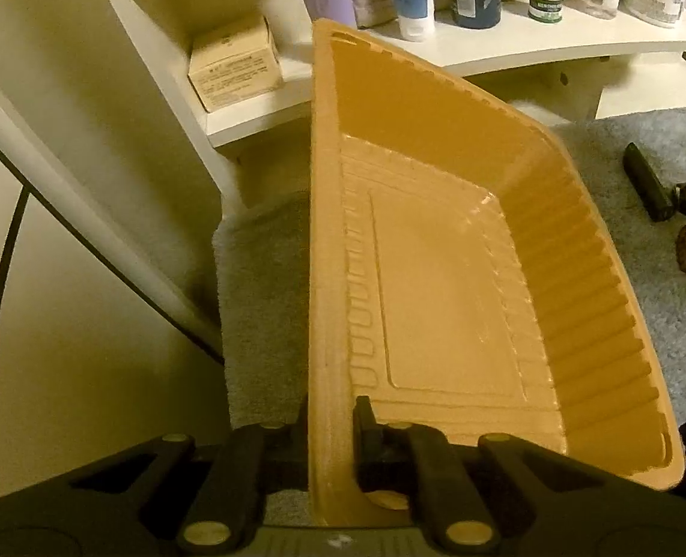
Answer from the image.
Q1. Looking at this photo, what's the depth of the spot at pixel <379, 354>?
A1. Around 19.9cm.

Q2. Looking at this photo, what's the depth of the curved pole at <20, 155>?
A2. Around 29.9cm.

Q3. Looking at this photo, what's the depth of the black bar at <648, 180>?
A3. Around 30.3cm.

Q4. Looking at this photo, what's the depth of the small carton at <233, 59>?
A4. Around 27.9cm.

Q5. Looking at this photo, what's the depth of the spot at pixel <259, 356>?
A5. Around 30.6cm.

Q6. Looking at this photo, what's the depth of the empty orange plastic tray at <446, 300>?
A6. Around 23.4cm.

